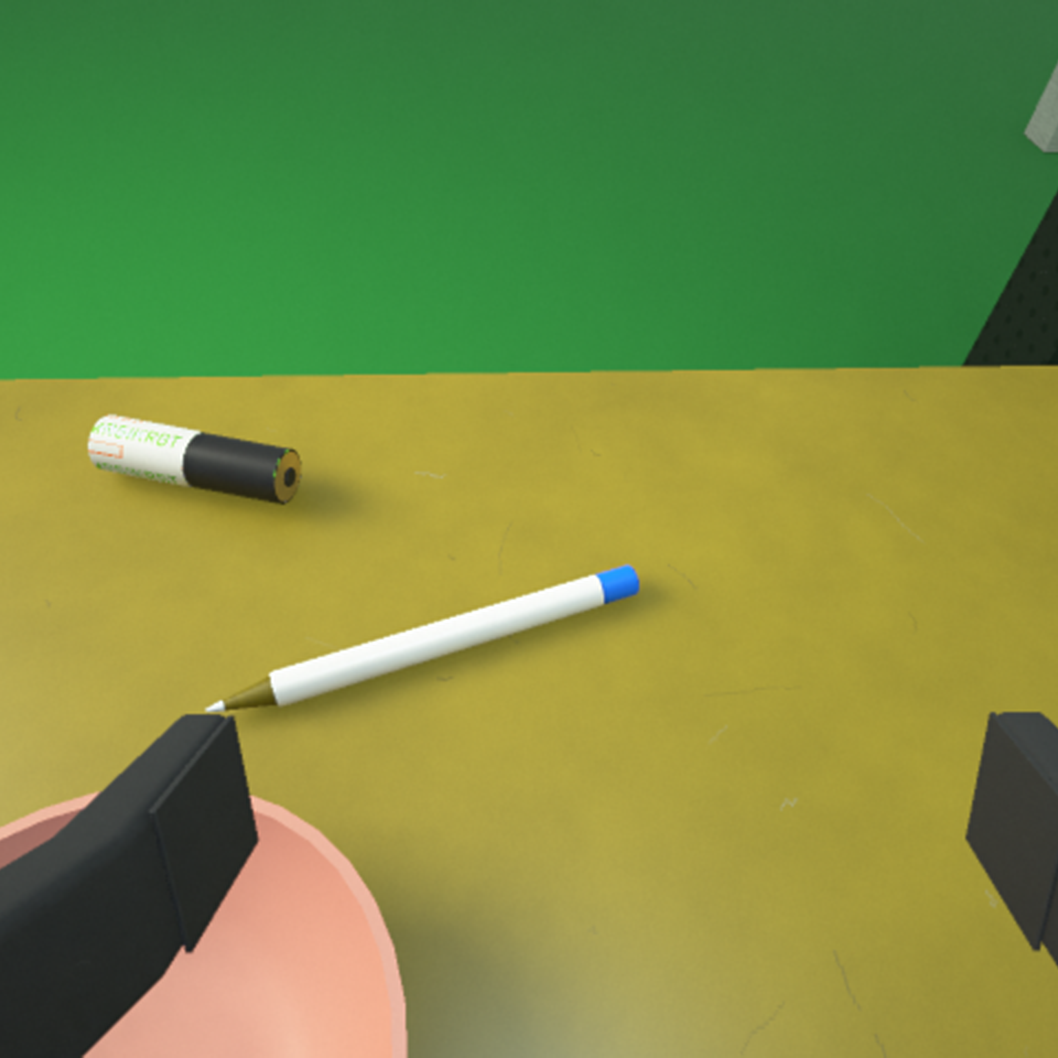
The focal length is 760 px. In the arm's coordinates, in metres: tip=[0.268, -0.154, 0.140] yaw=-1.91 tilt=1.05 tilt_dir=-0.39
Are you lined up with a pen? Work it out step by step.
Pen: pixel (433, 640)
Where the gripper would land, going straight down: (569, 961)
Offset right in the picture ≈ -0.047 m
Offset up in the picture ≈ 0.089 m
Picture right, in the arm's axes = (cos(yaw), sin(yaw)) = (cos(-1.91), sin(-1.91)) = (-0.333, -0.943)
Picture up, in the arm's axes = (-sin(yaw), cos(yaw)) = (0.943, -0.333)
Move = offset right × picture right + offset up × picture up = -0.047 × (-0.333, -0.943) + 0.089 × (0.943, -0.333) = (0.100, 0.015) m
New position = tip + move = (0.268, -0.154) + (0.100, 0.015) = (0.368, -0.139) m
Distance to move = √(0.100² + 0.015²) = 0.101 m
Lined up (within 0.02 m)? 0.101 ≥ 0.02, so no
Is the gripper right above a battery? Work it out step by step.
Battery: pixel (195, 459)
Where the gripper would land, going straight down: (569, 961)
Offset right in the picture ≈ -0.140 m
Offset up in the picture ≈ 0.154 m
Picture right, in the arm's axes = (cos(yaw), sin(yaw)) = (cos(-1.91), sin(-1.91)) = (-0.333, -0.943)
Picture up, in the arm's axes = (-sin(yaw), cos(yaw)) = (0.943, -0.333)
Move = offset right × picture right + offset up × picture up = -0.140 × (-0.333, -0.943) + 0.154 × (0.943, -0.333) = (0.192, 0.081) m
New position = tip + move = (0.268, -0.154) + (0.192, 0.081) = (0.460, -0.073) m
Distance to move = √(0.192² + 0.081²) = 0.208 m
Lined up (within 0.02 m)? 0.208 ≥ 0.02, so no
